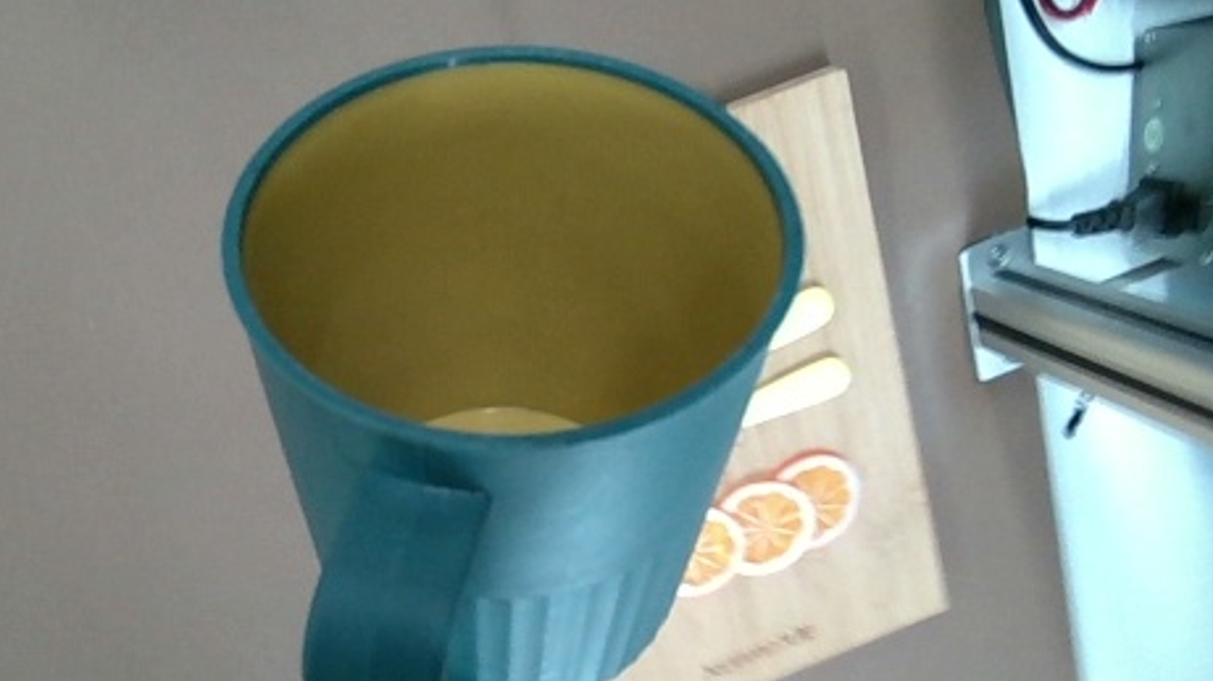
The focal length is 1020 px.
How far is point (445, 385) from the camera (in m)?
0.22
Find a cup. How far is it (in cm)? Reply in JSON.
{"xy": [514, 369], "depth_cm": 21.7}
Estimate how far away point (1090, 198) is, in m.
0.56
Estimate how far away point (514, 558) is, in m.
0.14
